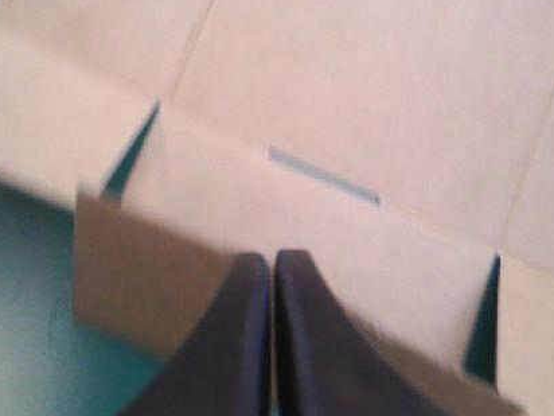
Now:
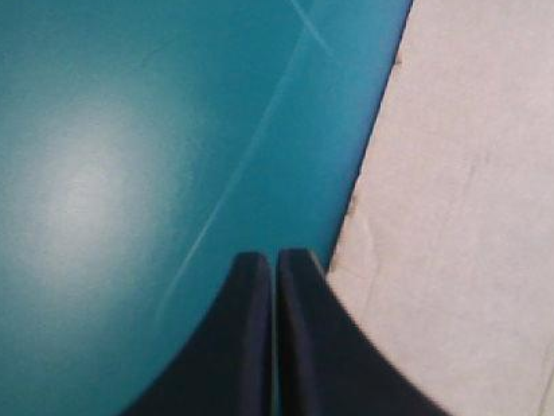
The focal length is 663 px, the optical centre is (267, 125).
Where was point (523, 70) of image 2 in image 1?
[110, 118]
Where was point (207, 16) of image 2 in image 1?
out of view
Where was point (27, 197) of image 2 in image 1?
out of view
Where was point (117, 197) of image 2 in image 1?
out of view
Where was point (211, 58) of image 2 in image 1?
out of view
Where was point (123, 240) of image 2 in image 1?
out of view
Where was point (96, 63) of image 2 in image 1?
out of view
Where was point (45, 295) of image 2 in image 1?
out of view
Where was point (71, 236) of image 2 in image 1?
out of view
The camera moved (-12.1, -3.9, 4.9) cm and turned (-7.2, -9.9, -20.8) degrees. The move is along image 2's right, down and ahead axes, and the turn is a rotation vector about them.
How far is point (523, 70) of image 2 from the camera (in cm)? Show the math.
In image 1: (110, 118)
Lens distortion: small
Corrected for the turn = (110, 118) rotated by (7.2, 9.9, 20.8) degrees = (251, 2)
Parallax in x = 251 - 523 = -272 px
Pixels from centre = 251 - 267 = -16 px
Depth = (focal length · move right - pixels from centre · move ahead) / parallax = (663 · (-12.1) - (-16) · 4.9) / (-272) = (-8022.3 - (-78.4)) / (-272) = -7943.9 / (-272) = 29.2 cm
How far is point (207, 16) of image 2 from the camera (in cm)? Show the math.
In image 1: out of view, so can't triangulate
Depth by eye ≈ 31.1 cm
